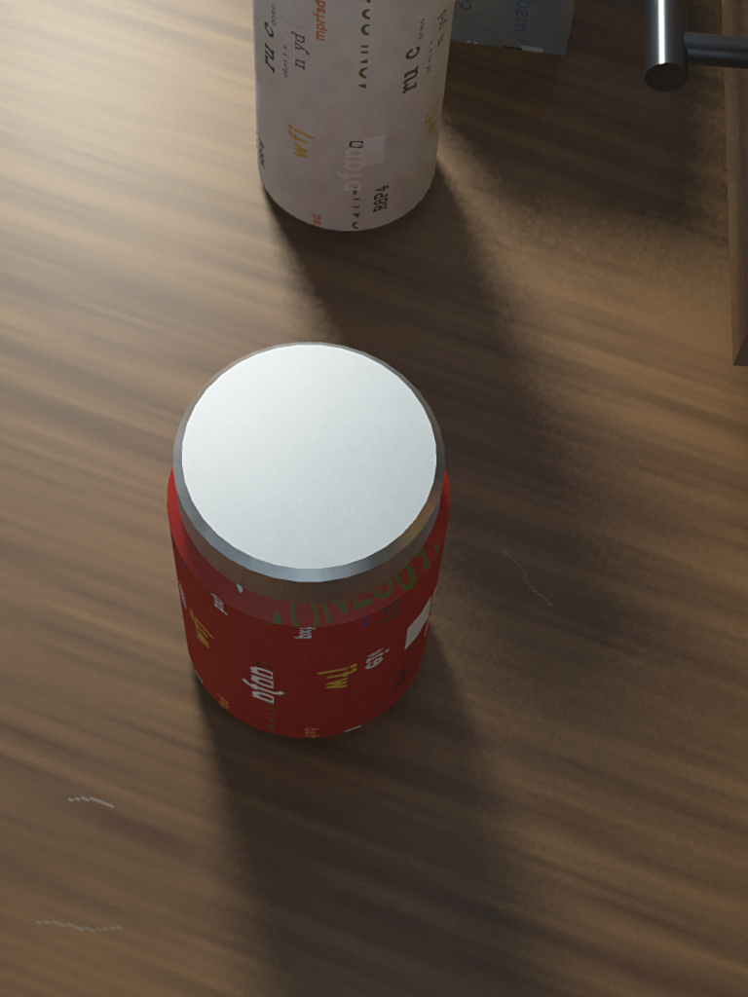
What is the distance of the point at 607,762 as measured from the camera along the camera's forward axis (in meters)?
0.44

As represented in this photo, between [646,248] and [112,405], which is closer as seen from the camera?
[112,405]

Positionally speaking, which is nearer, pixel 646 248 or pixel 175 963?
pixel 175 963

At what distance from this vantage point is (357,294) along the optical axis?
500mm

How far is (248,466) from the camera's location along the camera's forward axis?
0.36m

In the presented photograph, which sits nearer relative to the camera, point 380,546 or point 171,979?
point 380,546

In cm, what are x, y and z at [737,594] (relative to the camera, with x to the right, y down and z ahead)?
(9.7, 2.6, 46.2)

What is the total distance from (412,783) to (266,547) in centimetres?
10.6

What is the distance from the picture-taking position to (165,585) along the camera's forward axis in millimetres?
456

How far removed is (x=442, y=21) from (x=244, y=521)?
160 millimetres

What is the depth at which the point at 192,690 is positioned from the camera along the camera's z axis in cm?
44.3

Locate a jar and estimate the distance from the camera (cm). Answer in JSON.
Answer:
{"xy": [308, 535], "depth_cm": 35.6}

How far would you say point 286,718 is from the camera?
16.55 inches

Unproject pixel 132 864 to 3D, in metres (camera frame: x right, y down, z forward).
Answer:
(-0.059, 0.089, 0.422)

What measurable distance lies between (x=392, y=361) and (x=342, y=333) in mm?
17

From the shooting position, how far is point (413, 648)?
1.362 ft

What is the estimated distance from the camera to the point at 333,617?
1.209 feet

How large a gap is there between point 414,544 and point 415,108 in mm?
153
